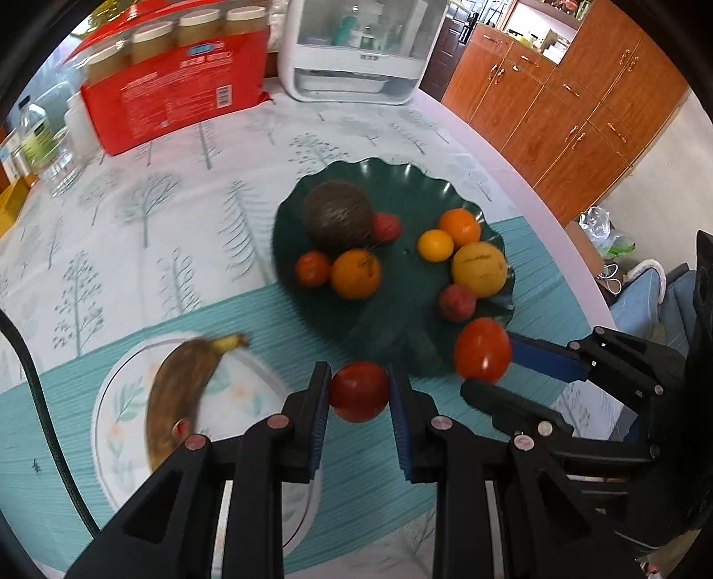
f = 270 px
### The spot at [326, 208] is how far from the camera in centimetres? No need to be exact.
20 centimetres.

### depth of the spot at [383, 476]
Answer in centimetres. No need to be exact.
18 centimetres.

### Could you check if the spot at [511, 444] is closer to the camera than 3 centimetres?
No.

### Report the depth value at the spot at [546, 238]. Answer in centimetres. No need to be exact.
35 centimetres.

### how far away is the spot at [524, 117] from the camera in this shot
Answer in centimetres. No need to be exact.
120 centimetres.

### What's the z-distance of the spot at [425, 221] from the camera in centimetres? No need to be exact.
28 centimetres.

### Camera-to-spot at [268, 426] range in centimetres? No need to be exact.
8 centimetres.

